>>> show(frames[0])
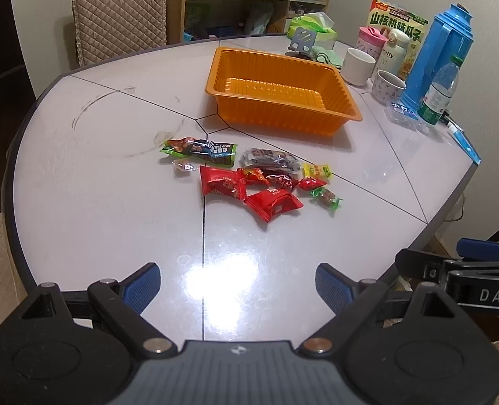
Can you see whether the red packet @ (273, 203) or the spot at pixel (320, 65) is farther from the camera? the spot at pixel (320, 65)
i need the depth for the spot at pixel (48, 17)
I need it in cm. roughly 82.8 cm
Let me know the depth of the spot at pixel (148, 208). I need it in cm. roughly 34.9 cm
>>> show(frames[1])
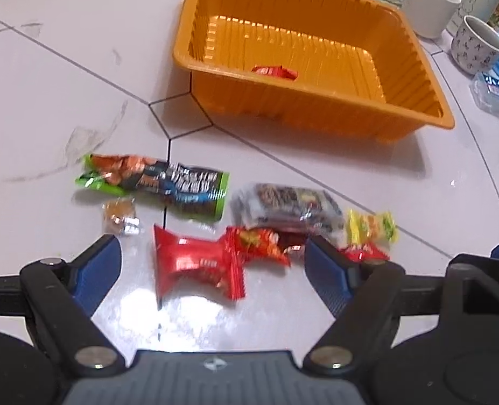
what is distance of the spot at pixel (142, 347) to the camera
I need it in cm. roughly 25.2 cm
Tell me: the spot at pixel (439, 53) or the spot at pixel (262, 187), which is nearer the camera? the spot at pixel (262, 187)
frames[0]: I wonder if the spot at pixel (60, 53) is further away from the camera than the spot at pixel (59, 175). yes
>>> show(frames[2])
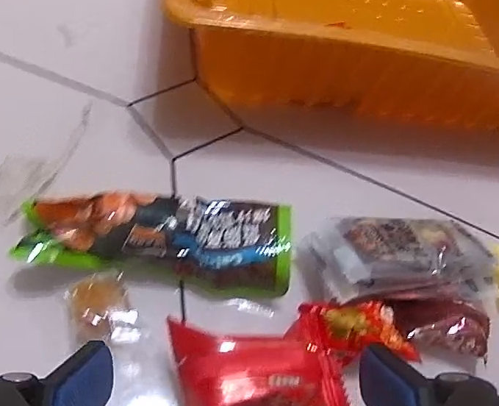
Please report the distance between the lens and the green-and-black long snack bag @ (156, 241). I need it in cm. roughly 21.4 cm
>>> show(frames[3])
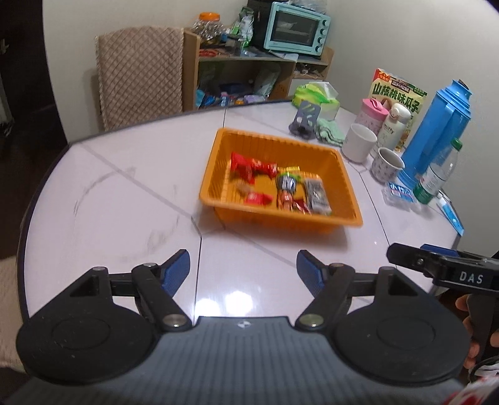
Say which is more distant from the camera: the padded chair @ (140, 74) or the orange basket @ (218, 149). the padded chair
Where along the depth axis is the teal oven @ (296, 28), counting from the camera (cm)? roughly 109.3 cm
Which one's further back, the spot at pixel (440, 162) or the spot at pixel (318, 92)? the spot at pixel (318, 92)
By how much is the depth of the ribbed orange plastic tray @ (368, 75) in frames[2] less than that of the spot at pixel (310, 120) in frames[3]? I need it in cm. 32.5 cm
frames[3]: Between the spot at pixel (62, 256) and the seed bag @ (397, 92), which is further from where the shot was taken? the seed bag @ (397, 92)
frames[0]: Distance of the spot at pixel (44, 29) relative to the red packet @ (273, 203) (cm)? roughly 144.8 cm
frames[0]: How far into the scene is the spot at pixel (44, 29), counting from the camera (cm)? roughly 86.0 cm
